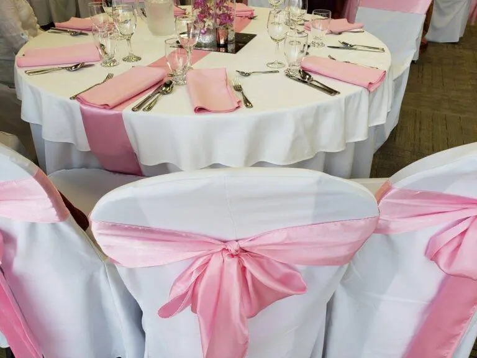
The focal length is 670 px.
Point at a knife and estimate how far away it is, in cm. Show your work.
Position in the image: (311, 84)
Endpoints: (285, 74), (336, 94)
Size in the image = √((336 − 285)² + (94 − 74)²) = 55 px
Actual size ≈ 17.9 cm
Distance = focal length × actual size ÷ size in the image = 670 × 17.9 ÷ 55 = 218.1 cm
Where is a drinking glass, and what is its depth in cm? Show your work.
Position in the image: (277, 33)
Endpoints: (276, 68), (278, 10)
Size in the image = √((278 − 276)² + (68 − 10)²) = 58 px
Actual size ≈ 21.4 cm
Distance = focal length × actual size ÷ size in the image = 670 × 21.4 ÷ 58 = 247.2 cm
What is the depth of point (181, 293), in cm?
167.6
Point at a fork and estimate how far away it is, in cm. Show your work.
Position in the image: (89, 88)
Endpoints: (69, 99), (113, 74)
Size in the image = √((113 − 69)² + (99 − 74)²) = 51 px
Actual size ≈ 17.4 cm
Distance = focal length × actual size ÷ size in the image = 670 × 17.4 ÷ 51 = 228.6 cm
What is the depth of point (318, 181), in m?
1.50
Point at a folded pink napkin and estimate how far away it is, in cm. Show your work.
Position in the image: (122, 87)
Endpoints: (81, 102), (164, 70)
Size in the image = √((164 − 81)² + (102 − 70)²) = 89 px
Actual size ≈ 28.8 cm
Distance = focal length × actual size ÷ size in the image = 670 × 28.8 ÷ 89 = 216.8 cm
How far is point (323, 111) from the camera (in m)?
2.18
